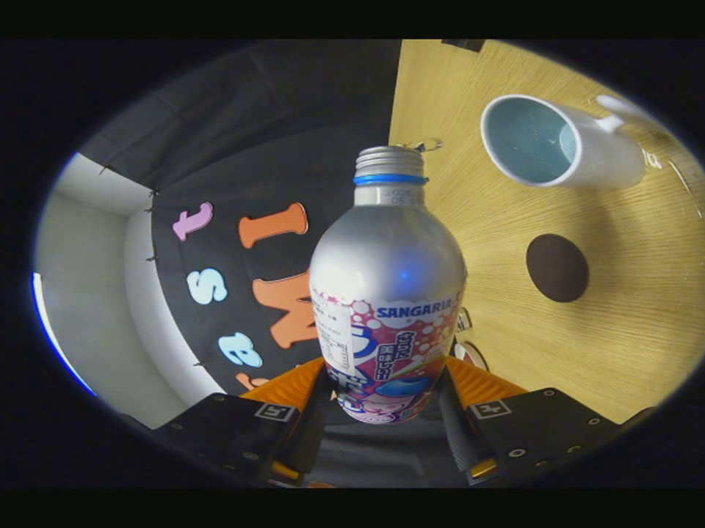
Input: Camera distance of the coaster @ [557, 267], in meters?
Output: Around 0.167 m
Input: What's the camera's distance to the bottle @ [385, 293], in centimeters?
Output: Around 7.4 cm
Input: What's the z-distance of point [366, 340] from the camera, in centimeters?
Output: Around 8.2 cm
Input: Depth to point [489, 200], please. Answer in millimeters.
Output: Around 250 mm
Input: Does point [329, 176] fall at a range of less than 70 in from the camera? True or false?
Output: True
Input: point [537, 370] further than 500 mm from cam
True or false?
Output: False
